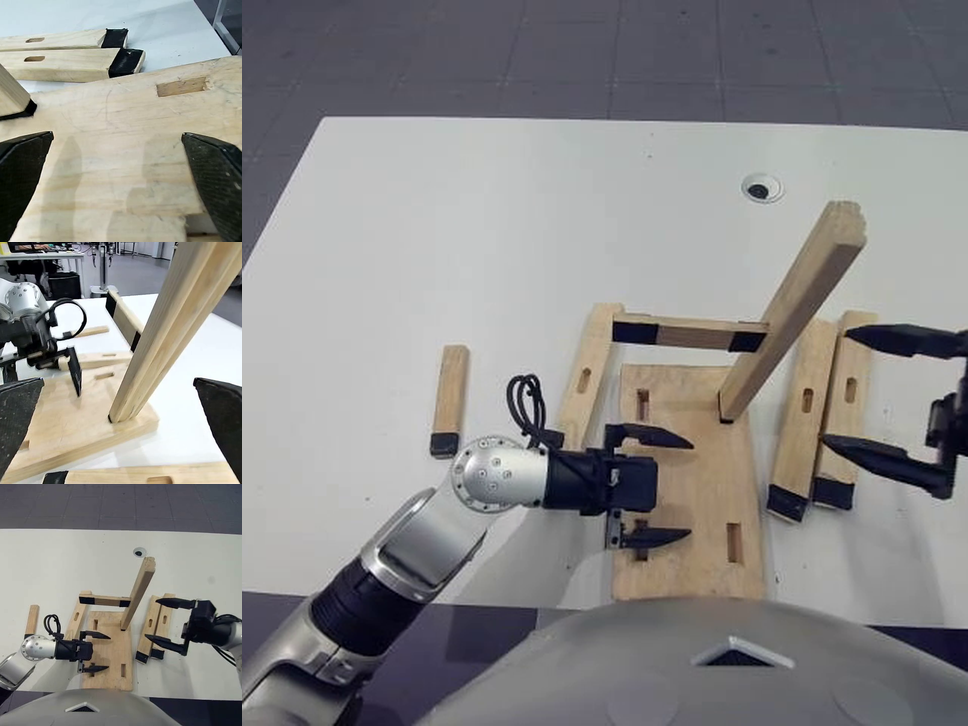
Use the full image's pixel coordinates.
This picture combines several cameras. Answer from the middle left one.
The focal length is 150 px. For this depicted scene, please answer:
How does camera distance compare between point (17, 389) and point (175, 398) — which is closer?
point (17, 389)

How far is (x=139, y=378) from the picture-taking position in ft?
0.455

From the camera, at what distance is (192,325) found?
0.105 meters

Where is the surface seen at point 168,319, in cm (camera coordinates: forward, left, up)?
(9.6, -2.9, 2.6)

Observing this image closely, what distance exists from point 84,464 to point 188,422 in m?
0.164

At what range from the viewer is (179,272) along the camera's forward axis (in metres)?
0.081

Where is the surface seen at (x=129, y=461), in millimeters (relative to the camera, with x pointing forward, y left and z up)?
(193, -11, -127)

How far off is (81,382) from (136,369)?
0.494 feet

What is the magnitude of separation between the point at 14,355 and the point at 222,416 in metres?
0.289

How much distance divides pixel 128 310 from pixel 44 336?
134 millimetres

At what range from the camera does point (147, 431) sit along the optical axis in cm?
21.7

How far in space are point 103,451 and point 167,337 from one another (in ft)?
0.568

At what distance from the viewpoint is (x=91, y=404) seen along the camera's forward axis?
0.224 m

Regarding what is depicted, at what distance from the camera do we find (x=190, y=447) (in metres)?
0.209

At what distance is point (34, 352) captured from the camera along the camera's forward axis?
0.753ft

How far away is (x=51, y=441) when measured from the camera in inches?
7.09

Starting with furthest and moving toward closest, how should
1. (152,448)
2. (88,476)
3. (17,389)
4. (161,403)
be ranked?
(161,403) > (152,448) > (88,476) > (17,389)

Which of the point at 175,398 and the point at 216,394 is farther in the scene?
the point at 175,398

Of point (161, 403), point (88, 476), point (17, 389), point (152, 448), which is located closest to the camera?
point (17, 389)

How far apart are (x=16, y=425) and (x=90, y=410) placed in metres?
0.151

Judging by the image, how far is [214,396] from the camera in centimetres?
7.7

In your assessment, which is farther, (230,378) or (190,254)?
(230,378)

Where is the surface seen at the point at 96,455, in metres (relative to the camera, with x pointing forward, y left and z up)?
(0.196, 0.032, -0.121)
